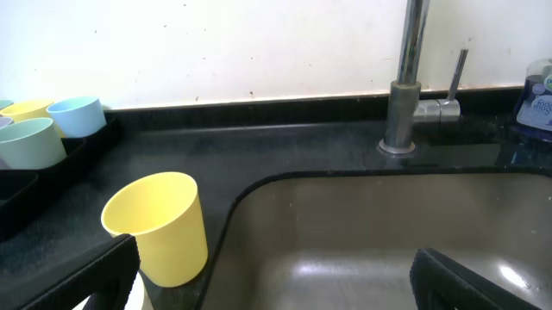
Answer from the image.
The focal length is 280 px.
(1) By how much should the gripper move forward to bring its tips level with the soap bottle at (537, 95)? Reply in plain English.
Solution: Measured along the approach axis, the fingertips are short of the soap bottle at (537, 95) by 30.1 cm.
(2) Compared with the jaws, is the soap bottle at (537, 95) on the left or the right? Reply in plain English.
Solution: Relative to the gripper, the soap bottle at (537, 95) is on the right.
